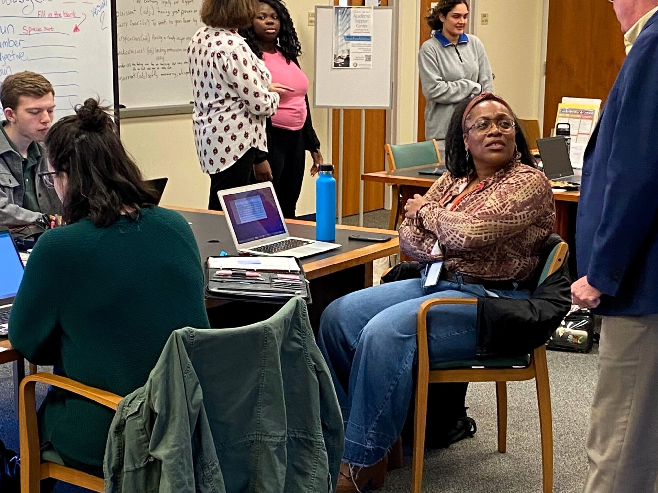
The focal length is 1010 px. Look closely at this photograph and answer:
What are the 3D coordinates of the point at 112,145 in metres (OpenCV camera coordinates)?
(-0.46, -0.21, 2.14)

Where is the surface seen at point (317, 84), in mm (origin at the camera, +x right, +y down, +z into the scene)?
(-71, -1025, 6386)

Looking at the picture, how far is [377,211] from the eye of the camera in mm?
7506

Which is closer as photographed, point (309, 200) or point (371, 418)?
point (371, 418)

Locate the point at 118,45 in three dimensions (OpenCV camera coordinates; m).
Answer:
(-1.11, -1.06, 5.32)

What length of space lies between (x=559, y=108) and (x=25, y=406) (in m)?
3.42

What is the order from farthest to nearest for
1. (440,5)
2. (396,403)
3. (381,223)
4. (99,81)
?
(381,223) → (440,5) → (99,81) → (396,403)

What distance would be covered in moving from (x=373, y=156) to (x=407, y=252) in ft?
14.4

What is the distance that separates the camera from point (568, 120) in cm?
484

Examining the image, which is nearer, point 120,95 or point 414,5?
point 120,95

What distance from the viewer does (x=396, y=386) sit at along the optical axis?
275cm

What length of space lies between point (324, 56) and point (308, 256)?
3.57m

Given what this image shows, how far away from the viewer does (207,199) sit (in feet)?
20.1

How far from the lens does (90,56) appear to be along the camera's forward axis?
15.6 ft

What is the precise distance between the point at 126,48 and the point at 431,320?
320 cm

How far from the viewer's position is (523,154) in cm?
297

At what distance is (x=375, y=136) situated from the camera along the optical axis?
24.1 feet

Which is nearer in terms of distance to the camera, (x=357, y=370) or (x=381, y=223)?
(x=357, y=370)

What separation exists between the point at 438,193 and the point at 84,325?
1.40m

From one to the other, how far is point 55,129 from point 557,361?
2.56m

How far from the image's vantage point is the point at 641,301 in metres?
2.04

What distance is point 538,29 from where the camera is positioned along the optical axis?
8.86 metres

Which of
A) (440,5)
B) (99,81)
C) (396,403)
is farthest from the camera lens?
(440,5)
